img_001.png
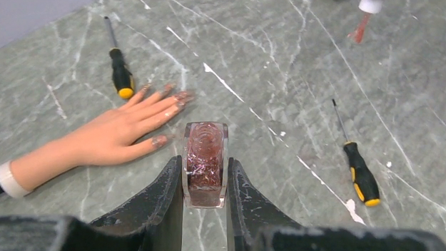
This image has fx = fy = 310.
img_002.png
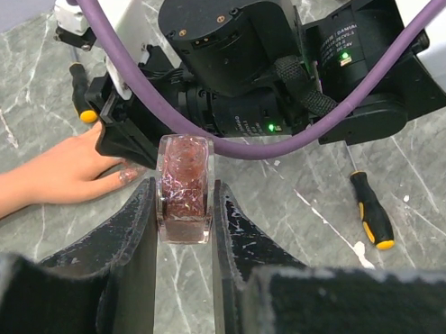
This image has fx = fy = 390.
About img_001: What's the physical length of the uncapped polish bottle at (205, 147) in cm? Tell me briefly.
I'd guess 4.1 cm.

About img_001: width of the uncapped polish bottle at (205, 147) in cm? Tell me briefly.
About 1.8 cm across.

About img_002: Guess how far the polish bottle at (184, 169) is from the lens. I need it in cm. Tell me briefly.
Roughly 13.5 cm from the viewpoint.

